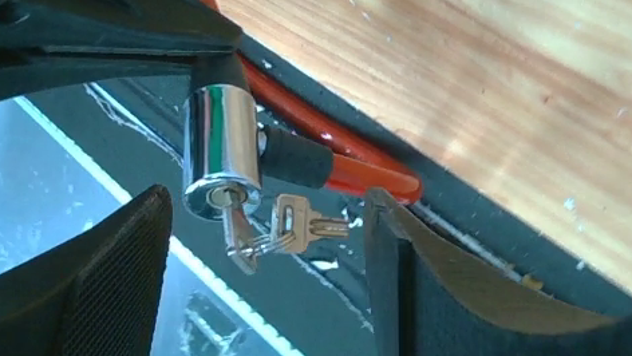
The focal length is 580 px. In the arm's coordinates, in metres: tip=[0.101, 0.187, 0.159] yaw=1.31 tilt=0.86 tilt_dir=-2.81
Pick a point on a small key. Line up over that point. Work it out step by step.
Small key: pixel (301, 225)
Where the gripper would land: (451, 117)
Offset right in the picture ≈ -0.006 m
Offset up in the picture ≈ -0.016 m
Picture right, in the arm's axes = (cos(yaw), sin(yaw)) = (cos(1.31), sin(1.31)) = (0.258, 0.966)
Picture up, in the arm's axes = (-sin(yaw), cos(yaw)) = (-0.966, 0.258)
Move = offset right × picture right + offset up × picture up = -0.006 × (0.258, 0.966) + (-0.016) × (-0.966, 0.258) = (0.014, -0.010) m
Goal = tip + move = (0.101, 0.187) + (0.014, -0.010) = (0.115, 0.177) m
Distance to move = √(0.014² + (-0.010)²) = 0.017 m
Lined up before moving (within 0.02 m)? 0.017 < 0.02, so yes
